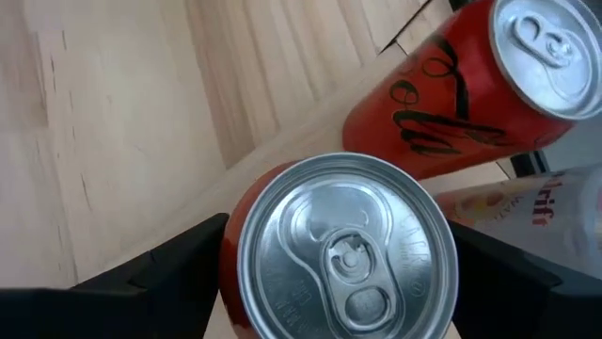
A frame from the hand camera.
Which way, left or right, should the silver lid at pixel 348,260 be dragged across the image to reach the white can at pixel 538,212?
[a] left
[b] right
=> b
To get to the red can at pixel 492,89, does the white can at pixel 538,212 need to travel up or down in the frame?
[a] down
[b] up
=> b
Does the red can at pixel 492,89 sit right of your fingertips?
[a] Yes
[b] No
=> a
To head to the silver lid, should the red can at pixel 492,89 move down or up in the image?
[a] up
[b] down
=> b
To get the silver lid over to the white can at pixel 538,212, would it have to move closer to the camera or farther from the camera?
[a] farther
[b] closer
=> a
